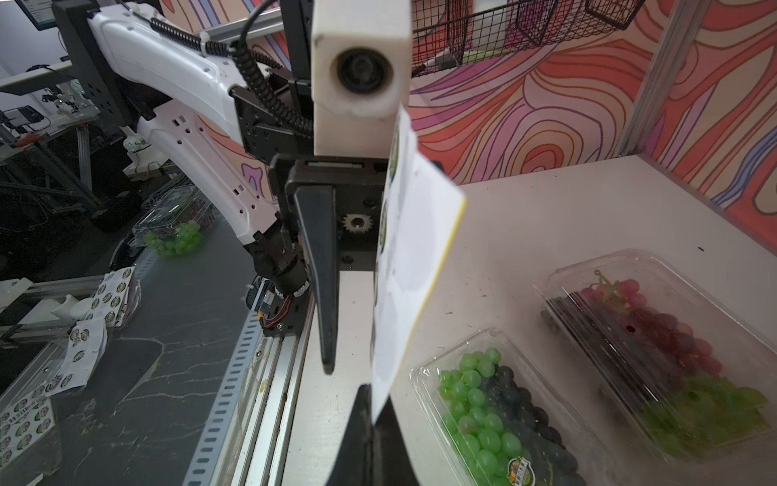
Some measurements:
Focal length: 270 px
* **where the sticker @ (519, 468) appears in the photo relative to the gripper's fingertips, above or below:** below
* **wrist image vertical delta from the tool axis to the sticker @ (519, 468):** down 19 centimeters
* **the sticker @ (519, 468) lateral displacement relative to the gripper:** right 13 centimeters
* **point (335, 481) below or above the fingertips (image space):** below
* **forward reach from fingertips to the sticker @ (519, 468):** 7 centimeters
